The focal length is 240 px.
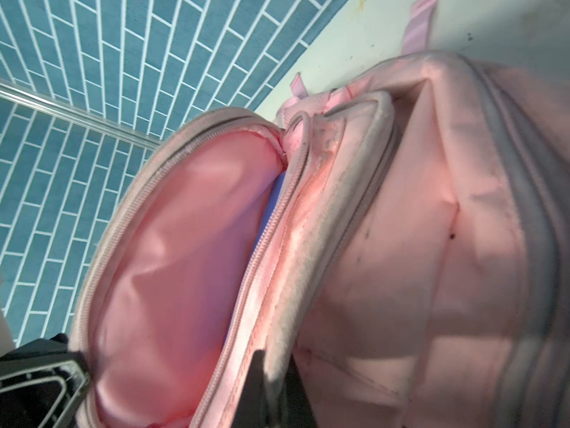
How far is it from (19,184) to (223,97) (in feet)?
1.949

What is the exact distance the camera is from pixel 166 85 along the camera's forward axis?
58.0cm

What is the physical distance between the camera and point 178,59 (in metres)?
0.514

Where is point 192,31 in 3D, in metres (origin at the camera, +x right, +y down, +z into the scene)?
(-0.178, -0.324, 0.457)

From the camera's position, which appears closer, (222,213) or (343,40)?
(222,213)

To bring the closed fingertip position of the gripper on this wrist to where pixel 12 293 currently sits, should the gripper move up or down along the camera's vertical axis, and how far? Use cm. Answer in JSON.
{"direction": "down", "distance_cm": 13.3}

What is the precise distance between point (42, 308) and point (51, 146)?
0.422m

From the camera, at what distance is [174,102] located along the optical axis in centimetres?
63.4

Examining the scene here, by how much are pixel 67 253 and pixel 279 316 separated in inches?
32.32

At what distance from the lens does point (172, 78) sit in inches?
22.08

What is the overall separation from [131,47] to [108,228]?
0.548 meters

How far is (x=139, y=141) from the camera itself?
776 mm

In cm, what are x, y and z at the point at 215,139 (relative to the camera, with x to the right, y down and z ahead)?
(-3.9, -3.9, 13.3)

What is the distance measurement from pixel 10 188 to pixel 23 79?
0.266 meters

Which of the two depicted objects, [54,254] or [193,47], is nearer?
[193,47]

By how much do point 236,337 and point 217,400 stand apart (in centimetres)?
3.2

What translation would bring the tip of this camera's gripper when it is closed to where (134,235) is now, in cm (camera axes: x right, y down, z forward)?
(-7.5, -4.2, 3.0)

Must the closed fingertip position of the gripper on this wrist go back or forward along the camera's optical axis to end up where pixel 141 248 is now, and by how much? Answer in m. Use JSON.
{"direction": "forward", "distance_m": 0.033}

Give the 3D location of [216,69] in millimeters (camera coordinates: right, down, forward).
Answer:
(-154, -298, 534)

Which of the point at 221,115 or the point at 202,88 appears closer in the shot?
the point at 221,115

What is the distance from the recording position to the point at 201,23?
44.1 cm

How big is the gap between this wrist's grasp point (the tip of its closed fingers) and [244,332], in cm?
3.2

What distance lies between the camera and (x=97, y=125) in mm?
712

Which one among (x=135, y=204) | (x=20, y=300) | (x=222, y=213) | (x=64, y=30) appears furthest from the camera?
(x=20, y=300)

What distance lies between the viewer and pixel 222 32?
1.501 ft

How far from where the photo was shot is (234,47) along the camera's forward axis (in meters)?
0.483

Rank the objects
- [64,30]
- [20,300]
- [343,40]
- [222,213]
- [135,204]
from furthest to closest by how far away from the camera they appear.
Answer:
[20,300], [64,30], [343,40], [222,213], [135,204]
